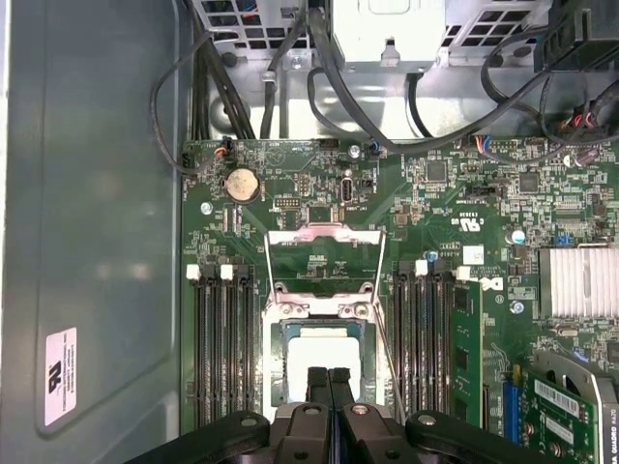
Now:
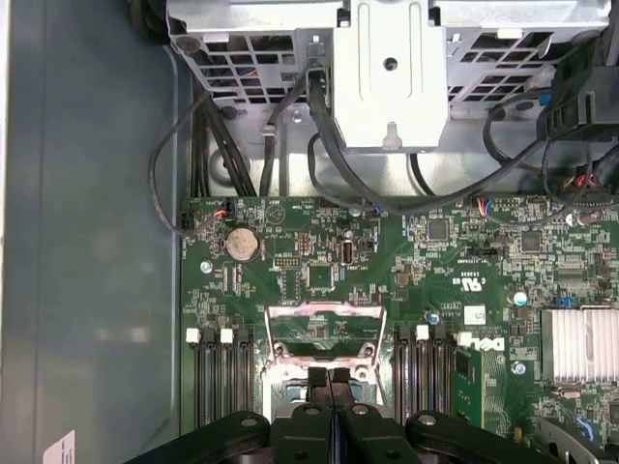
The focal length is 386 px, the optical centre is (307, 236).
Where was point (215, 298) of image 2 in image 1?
[215, 239]
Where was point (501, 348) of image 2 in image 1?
[499, 288]
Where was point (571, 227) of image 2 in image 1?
[568, 168]
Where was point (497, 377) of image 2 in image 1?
[496, 316]
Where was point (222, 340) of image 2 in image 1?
[223, 276]
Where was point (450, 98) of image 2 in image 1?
[448, 40]
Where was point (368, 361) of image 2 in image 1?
[367, 297]
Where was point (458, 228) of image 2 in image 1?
[457, 169]
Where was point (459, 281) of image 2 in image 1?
[458, 222]
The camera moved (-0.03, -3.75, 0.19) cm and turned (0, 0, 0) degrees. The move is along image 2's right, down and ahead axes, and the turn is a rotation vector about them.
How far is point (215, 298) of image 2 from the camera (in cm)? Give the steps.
In image 1: (215, 239)
Lens distortion: small
Corrected for the turn = (215, 239) rotated by (0, 0, 0) degrees = (215, 239)
Disparity in y = 239 - 298 = -59 px
Pixels from centre = 239 - 236 = 3 px
Depth = (focal length * move down - pixels from centre * move ahead) / disparity = (386 * (-3.75) - 3 * 0.19) / (-59) = (-1447.5 - 0.57) / (-59) = -1448.07 / (-59) = 24.5 cm
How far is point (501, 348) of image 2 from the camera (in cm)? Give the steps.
In image 1: (499, 288)
Lens distortion: small
Corrected for the turn = (499, 288) rotated by (0, 0, 0) degrees = (499, 288)
Disparity in y = 288 - 348 = -60 px
Pixels from centre = 288 - 236 = 52 px
Depth = (focal length * move down - pixels from centre * move ahead) / disparity = (386 * (-3.75) - 52 * 0.19) / (-60) = (-1447.5 - 9.88) / (-60) = -1457.38 / (-60) = 24.3 cm
